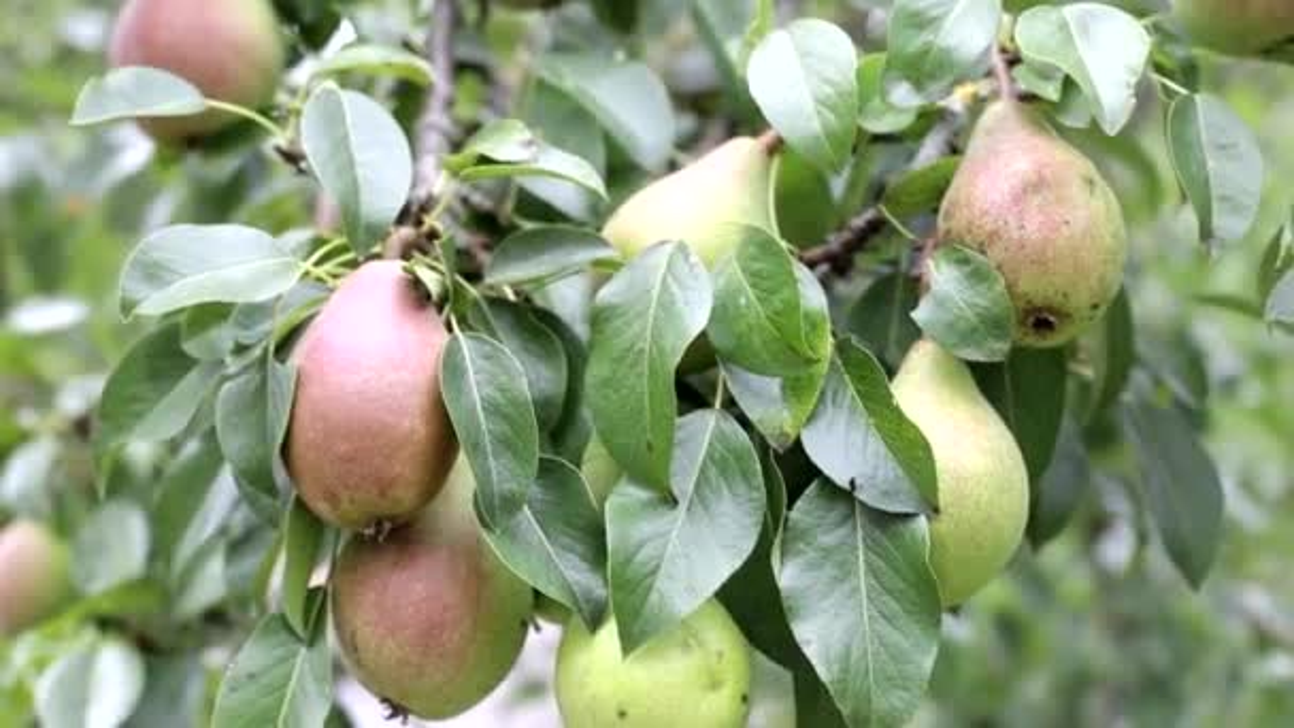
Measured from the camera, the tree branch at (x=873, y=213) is 36.5 in away.
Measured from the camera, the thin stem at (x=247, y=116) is 37.8 in away.
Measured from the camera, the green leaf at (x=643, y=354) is 31.7 in away.
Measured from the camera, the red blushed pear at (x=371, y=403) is 31.6 in away.
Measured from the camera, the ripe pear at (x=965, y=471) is 32.3 in away.
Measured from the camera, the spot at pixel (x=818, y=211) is 37.1 in away.
